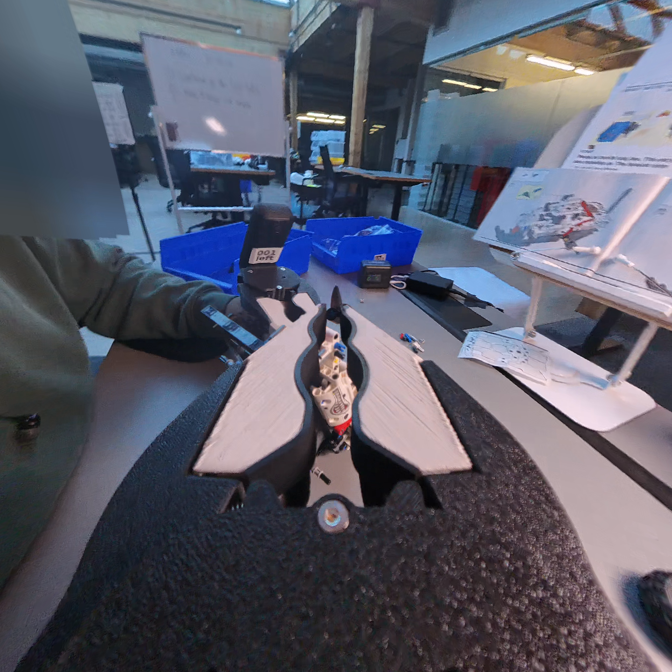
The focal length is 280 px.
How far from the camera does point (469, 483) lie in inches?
2.41

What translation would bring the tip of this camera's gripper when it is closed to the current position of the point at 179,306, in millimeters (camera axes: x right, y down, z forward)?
(-227, -28, 256)

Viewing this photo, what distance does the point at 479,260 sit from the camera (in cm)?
331.4

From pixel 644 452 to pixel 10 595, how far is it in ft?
2.040

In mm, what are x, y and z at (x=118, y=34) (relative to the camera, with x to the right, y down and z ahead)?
(-3515, -4886, 4563)

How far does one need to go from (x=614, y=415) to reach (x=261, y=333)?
0.484m

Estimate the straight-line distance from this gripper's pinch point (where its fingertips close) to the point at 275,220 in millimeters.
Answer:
198

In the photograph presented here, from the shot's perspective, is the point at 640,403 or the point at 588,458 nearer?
the point at 588,458

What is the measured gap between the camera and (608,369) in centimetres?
166.3

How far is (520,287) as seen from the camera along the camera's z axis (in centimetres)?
265.7

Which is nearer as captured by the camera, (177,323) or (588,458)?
(588,458)

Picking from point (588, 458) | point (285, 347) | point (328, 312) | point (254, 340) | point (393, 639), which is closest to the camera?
point (393, 639)

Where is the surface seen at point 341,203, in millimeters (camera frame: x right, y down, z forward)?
(73, -1661, 3544)

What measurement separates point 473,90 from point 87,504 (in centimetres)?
665.9

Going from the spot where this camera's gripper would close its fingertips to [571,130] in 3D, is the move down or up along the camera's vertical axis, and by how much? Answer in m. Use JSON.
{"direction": "up", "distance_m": 0.292}

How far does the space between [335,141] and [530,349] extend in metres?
5.602

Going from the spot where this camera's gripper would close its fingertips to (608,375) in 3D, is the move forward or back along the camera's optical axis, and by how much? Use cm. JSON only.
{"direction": "forward", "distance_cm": 27.1}

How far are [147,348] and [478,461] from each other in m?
0.490

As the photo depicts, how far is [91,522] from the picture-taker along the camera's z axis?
24.2cm

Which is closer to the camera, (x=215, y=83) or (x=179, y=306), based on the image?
(x=179, y=306)

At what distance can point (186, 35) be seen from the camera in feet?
16.102

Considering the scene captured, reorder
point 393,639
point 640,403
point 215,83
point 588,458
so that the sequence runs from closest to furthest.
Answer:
point 393,639, point 588,458, point 640,403, point 215,83

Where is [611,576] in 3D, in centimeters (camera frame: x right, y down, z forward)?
(22.8, 20.0, 23.4)

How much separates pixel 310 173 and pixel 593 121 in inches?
107.19

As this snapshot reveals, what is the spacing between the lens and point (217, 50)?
6.182 feet

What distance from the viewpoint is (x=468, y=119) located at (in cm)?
449.9

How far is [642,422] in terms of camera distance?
1.251 ft
